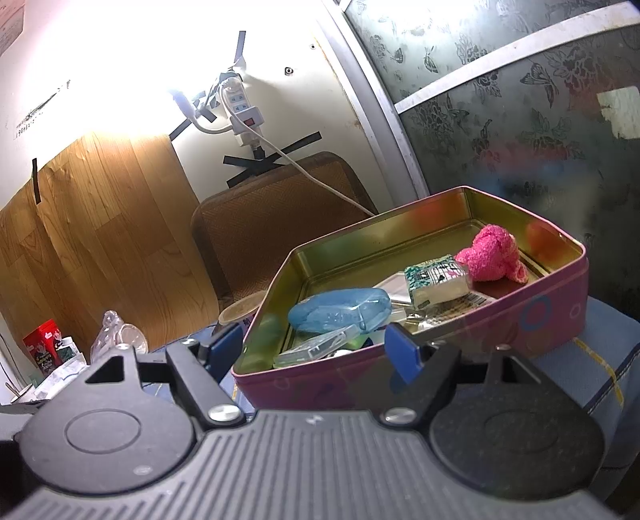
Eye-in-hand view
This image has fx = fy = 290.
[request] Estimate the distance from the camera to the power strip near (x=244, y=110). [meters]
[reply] 0.532
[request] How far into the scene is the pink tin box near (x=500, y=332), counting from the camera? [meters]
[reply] 0.165
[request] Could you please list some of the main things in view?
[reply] Tin box, fluffy pink item, patterned packet, chair, power strip, blue cloth
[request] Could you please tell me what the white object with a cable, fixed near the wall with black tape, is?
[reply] It appears to be a power strip.
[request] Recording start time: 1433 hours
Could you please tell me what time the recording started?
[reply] 1433 hours
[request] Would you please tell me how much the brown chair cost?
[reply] I'm sorry, but I can't tell the chair's price from the photo.
